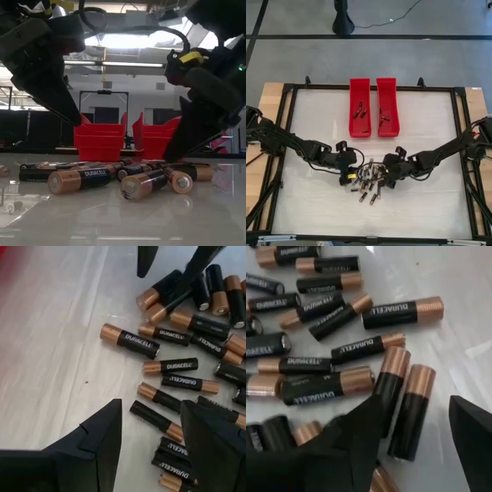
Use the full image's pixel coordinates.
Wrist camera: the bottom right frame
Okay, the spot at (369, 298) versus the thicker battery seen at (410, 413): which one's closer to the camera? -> The thicker battery seen at (410, 413).
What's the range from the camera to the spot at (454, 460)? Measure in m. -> About 0.11 m.
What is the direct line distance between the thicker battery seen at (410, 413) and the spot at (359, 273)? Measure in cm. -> About 10 cm.
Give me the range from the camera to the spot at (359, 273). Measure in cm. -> About 15 cm.
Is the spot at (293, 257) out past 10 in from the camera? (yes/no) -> No.
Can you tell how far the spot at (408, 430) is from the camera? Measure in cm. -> About 11 cm.
